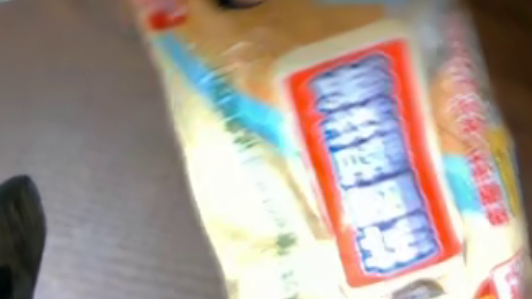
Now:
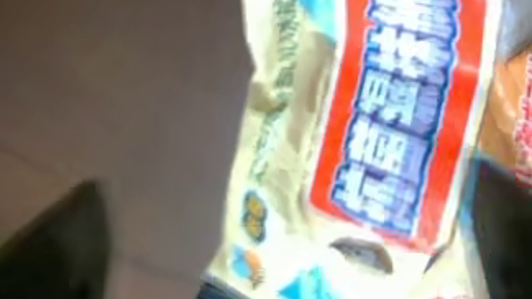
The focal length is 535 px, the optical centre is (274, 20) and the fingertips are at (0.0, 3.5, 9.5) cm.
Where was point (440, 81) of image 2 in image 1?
[394, 125]
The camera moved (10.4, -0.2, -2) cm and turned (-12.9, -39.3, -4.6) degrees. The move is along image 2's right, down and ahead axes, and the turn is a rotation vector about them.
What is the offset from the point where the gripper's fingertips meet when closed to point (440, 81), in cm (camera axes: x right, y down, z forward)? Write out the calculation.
Match in image 1: (394, 125)
Lens distortion: small
Corrected for the turn = (394, 125) rotated by (12.9, 39.3, 4.6) degrees = (932, 56)
Shift in x = 932 - 440 = 492 px
Pixels from centre = 932 - 274 = 658 px
Depth = (focal length · move right - pixels from centre · move ahead) / shift = (535 · 10.4 - 658 · (-2)) / 492 = (5564 - (-1316)) / 492 = 6880 / 492 = 14.0 cm
Right of the camera = (x - centre x) · depth / focal length = (440 - 274) · 14.0 / 535 = 4.3 cm
Down from the camera = (y - centre y) · depth / focal length = (81 - 20) · 14.0 / 535 = 1.6 cm
From the fingertips = (right, down, depth) - fingertips = (4.3, 1.6, 14.0) - (0.0, 3.5, 9.5) = (4.3, -1.9, 4.5) cm
Between the fingers? no
